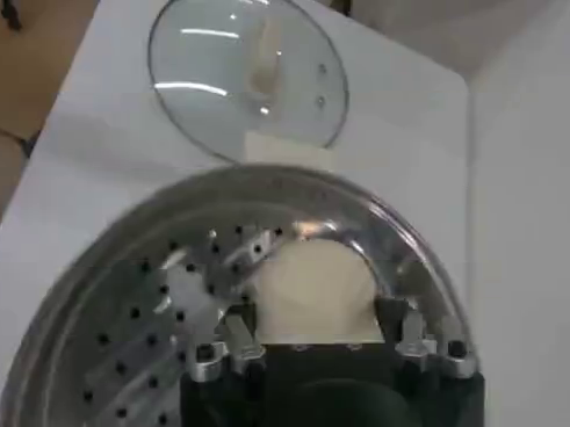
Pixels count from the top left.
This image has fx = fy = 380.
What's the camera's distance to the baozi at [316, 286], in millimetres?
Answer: 186 millimetres
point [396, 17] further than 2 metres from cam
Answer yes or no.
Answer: no
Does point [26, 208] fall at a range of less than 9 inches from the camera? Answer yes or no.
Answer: no
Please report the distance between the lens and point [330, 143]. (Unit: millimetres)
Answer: 545 millimetres
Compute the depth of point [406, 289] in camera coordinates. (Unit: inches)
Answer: 12.0 inches
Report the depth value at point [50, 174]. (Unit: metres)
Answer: 0.421 metres
